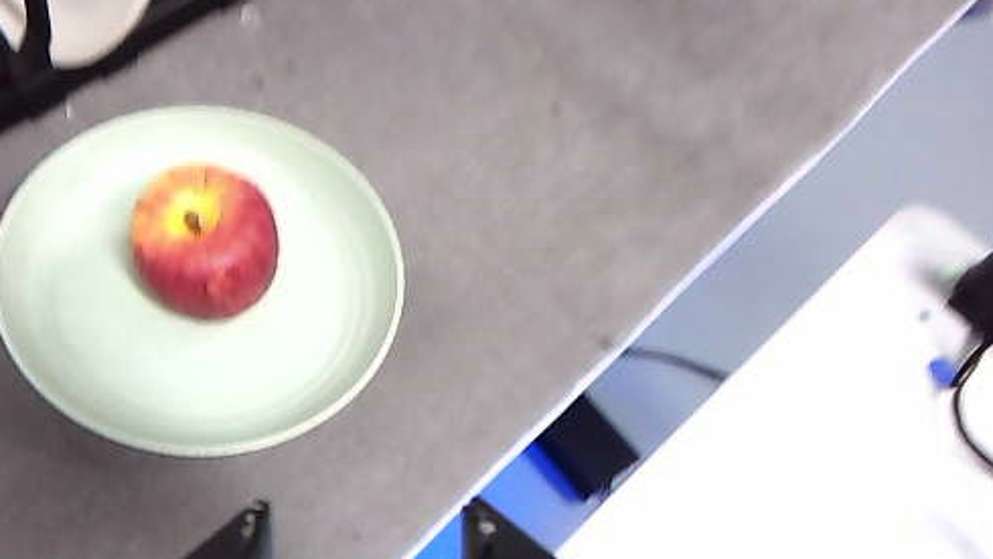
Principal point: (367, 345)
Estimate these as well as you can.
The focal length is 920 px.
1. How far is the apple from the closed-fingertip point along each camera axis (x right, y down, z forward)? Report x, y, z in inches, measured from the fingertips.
(-2.9, -2.7, 11.3)
